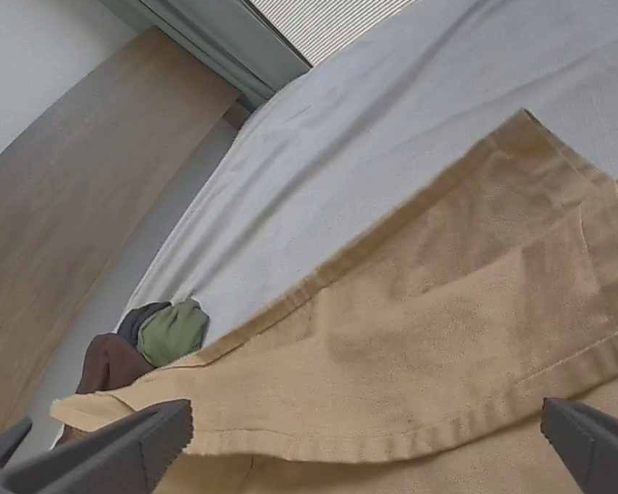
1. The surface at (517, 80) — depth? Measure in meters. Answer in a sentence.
The surface at (517, 80) lies at roughly 0.27 meters from the camera.
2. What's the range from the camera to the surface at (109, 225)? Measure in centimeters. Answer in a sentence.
In this image, the depth of the surface at (109, 225) is roughly 93 centimeters.
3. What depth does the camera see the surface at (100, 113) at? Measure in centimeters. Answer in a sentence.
The distance between the lens and the surface at (100, 113) is 97 centimeters.
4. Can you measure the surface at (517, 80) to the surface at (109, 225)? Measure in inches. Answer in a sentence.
The distance of the surface at (517, 80) from the surface at (109, 225) is about 38 inches.
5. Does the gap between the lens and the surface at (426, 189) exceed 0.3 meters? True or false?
false
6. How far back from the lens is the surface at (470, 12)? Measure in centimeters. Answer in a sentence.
From where the picture was taken, the surface at (470, 12) is about 44 centimeters away.
